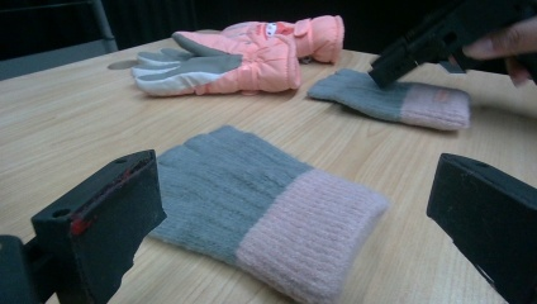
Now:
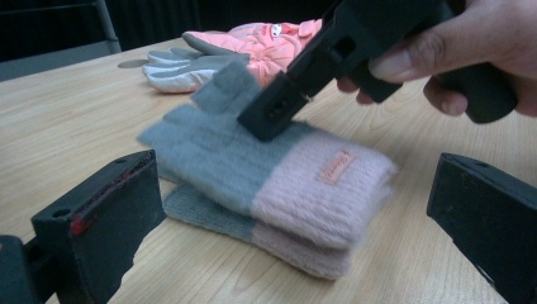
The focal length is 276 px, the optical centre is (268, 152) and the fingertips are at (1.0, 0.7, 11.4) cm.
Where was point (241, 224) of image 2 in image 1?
[224, 246]
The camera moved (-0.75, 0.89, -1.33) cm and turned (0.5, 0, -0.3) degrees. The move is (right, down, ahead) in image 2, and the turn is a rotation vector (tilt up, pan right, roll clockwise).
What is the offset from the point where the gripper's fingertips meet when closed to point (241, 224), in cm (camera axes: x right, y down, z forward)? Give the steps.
Match in image 1: (224, 246)
Lens distortion: small
Without the rotation = (224, 246) rotated by (-0.5, 0, 0.3) degrees = (223, 248)
Parallax in y = 248 − 224 = 24 px
Pixels from centre = 248 − 152 = 96 px
Depth = (focal length × move down − pixels from centre × move ahead) / parallax = (276 × 0.89 − 96 × (-1.33)) / 24 = (245.64 − (-127.68)) / 24 = 373.32 / 24 = 15.6 cm
Right of the camera = (x − centre x) × depth / focal length = (241 − 268) × 15.6 / 276 = -1.5 cm
Down from the camera = (y − centre y) × depth / focal length = (224 − 152) × 15.6 / 276 = 4.1 cm
Offset = (right, down, depth) − fingertips = (-1.5, 4.1, 15.6) − (1.0, 0.7, 11.4) = (-2.5, 3.4, 4.2) cm
Between the fingers? no
